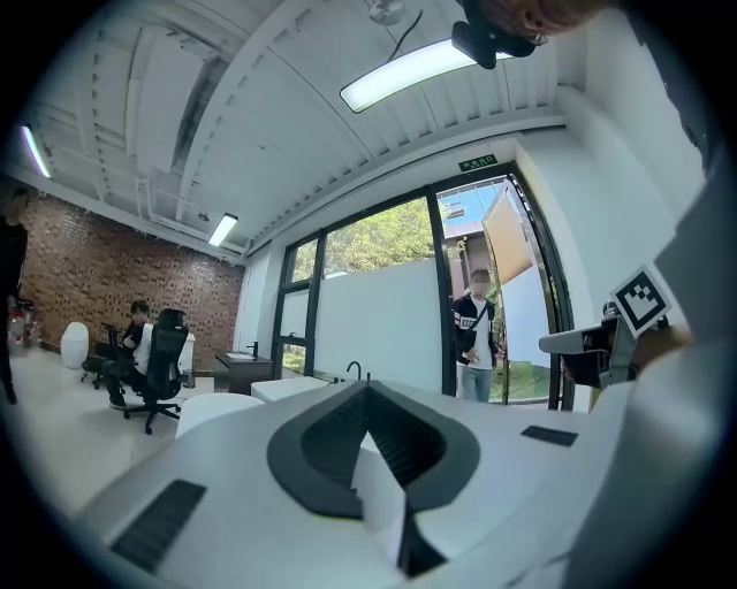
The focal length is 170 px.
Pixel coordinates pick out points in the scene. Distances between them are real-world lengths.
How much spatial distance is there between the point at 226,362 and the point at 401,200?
11.252ft

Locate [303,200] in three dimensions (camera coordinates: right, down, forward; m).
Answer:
(-1.419, -1.937, 3.255)

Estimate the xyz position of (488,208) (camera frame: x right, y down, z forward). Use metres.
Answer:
(1.754, -1.262, 2.160)

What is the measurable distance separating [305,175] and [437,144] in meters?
2.21

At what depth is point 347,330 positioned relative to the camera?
2.61m

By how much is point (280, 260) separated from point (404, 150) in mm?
3715

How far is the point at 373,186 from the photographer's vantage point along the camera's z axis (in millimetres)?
2515

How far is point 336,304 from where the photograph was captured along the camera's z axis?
9.420 feet

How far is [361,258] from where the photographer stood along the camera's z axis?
2.88 m

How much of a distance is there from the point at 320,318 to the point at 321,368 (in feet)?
2.85

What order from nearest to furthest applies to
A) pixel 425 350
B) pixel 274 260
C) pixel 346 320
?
pixel 425 350 → pixel 346 320 → pixel 274 260

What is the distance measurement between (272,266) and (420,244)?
3512 millimetres

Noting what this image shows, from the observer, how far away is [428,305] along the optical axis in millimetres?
2079

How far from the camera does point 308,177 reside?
2.69 meters

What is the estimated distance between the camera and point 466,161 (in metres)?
1.80

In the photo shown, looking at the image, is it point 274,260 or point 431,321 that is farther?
point 274,260

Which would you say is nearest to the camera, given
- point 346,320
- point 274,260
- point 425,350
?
point 425,350

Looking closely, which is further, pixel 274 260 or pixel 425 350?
pixel 274 260

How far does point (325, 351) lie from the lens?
8.948ft

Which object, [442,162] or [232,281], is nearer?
[442,162]

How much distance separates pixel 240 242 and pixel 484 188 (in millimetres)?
6405

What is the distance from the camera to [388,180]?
7.758 ft

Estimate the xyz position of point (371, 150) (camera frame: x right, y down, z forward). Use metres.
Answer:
(0.001, -2.161, 2.188)
